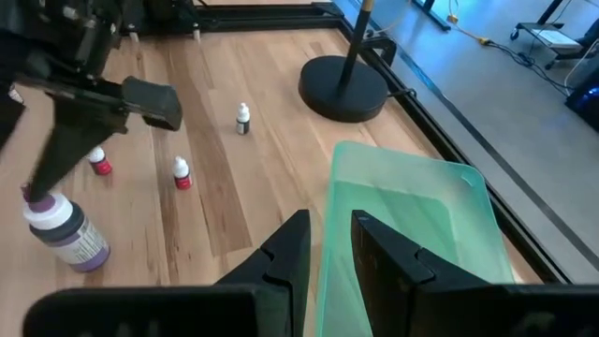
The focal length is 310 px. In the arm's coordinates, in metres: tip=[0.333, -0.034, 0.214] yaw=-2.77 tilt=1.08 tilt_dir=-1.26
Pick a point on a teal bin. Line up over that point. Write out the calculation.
Teal bin: pixel (423, 193)
Spot straight below the gripper: below the picture
Gap right in the picture ≈ 0.179 m
Gap up in the picture ≈ 0.195 m
Picture right, in the arm's axes = (cos(yaw), sin(yaw)) = (cos(-2.77), sin(-2.77)) = (-0.932, -0.363)
Picture up, in the arm's axes = (-sin(yaw), cos(yaw)) = (0.363, -0.932)
Move = gap right · picture right + gap up · picture up = 0.179 · (-0.932, -0.363) + 0.195 · (0.363, -0.932) = (-0.096, -0.247) m
Target = tip + move = (0.333, -0.034) + (-0.096, -0.247) = (0.237, -0.281) m
Length of the move = √((-0.096)² + (-0.247)²) = 0.265 m
Lined up to begin with (within 0.02 m)? 0.265 ≥ 0.02, so no
